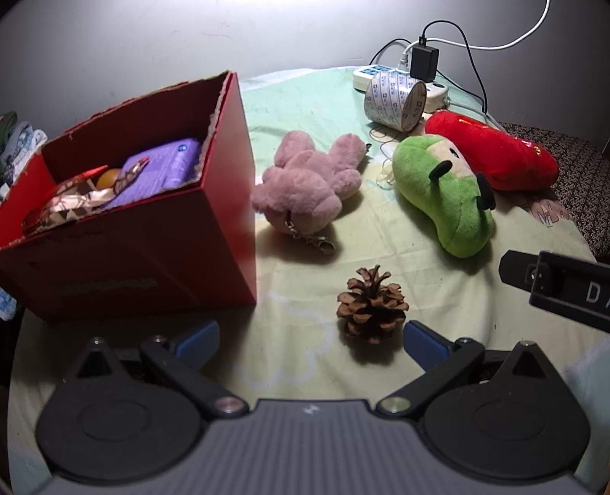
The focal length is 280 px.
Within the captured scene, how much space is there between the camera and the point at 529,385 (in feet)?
0.179

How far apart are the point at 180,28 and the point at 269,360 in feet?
1.985

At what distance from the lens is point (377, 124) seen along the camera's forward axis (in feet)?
1.241

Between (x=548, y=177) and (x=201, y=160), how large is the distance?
14.79 inches

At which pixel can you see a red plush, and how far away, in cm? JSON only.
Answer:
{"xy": [496, 152], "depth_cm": 24.6}

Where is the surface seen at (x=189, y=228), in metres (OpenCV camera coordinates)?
(-0.069, -0.014, 0.146)

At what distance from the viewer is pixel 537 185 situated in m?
0.263

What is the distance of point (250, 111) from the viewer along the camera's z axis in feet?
1.390

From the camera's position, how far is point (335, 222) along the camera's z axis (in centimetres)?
27.3

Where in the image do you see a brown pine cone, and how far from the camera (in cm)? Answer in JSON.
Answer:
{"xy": [372, 307], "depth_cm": 19.3}

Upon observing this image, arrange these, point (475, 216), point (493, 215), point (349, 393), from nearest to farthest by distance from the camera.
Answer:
point (349, 393)
point (475, 216)
point (493, 215)

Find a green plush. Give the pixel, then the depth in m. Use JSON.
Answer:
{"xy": [444, 194], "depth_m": 0.220}

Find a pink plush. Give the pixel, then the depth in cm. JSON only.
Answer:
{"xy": [311, 187], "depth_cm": 22.7}

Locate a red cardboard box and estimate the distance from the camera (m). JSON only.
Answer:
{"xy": [126, 213], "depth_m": 0.128}

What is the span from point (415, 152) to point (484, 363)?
20.6cm

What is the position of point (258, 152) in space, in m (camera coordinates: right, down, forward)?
(-0.073, -0.133, 0.352)

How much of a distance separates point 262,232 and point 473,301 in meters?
0.205

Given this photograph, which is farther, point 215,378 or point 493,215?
point 493,215

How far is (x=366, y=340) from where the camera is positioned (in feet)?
0.636

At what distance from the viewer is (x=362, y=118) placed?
0.385 meters

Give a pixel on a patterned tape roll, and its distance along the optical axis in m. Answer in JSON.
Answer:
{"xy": [397, 101], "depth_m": 0.312}

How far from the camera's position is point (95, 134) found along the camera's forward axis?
23.7cm

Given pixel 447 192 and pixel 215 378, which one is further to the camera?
pixel 447 192
